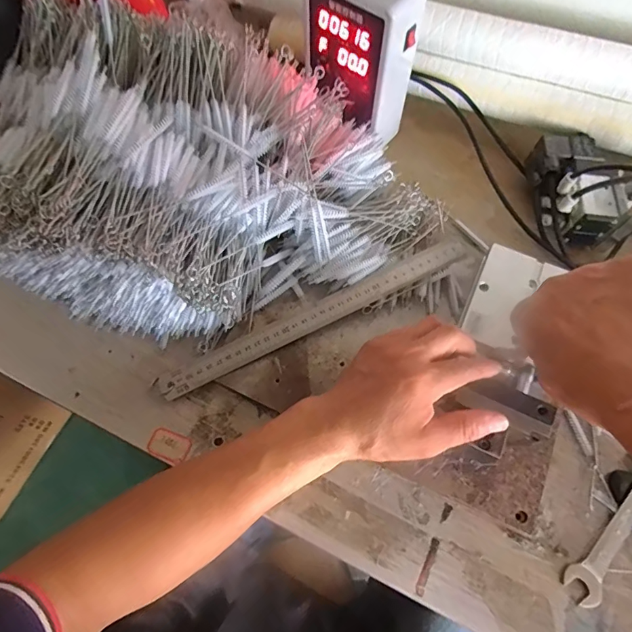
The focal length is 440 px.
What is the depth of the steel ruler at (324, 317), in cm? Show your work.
Endpoints: (160, 390), (462, 246)
True span ≈ 32.7 cm
Apparent span = √((462 - 160)² + (390 - 246)²) = 335 px
Depth = focal length · true span / apparent span = 440 · 32.7 / 335 = 42.9 cm
